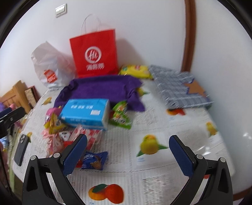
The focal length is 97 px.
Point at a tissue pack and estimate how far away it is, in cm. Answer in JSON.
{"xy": [85, 112], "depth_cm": 25.5}
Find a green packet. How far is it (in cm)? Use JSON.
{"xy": [120, 116], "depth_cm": 26.9}
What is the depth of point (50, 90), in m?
0.474
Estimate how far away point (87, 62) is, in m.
0.422
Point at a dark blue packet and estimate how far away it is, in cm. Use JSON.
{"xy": [94, 160], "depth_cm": 19.4}
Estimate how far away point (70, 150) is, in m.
0.072
